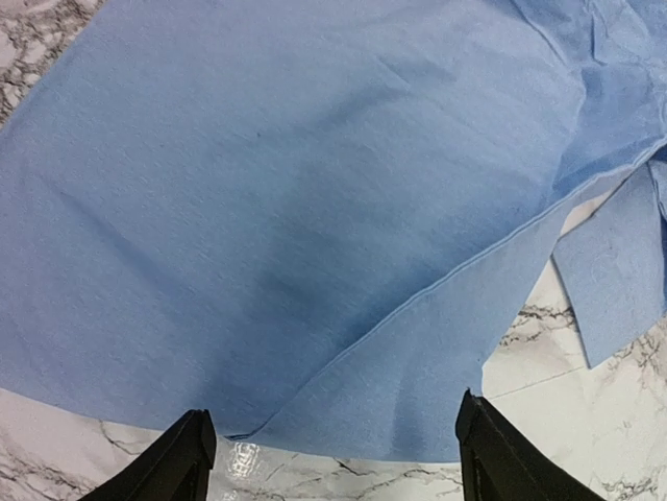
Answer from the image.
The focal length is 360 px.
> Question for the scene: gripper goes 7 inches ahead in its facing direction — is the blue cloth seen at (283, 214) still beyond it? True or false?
False.
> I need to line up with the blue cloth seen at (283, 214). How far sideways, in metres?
left 0.023
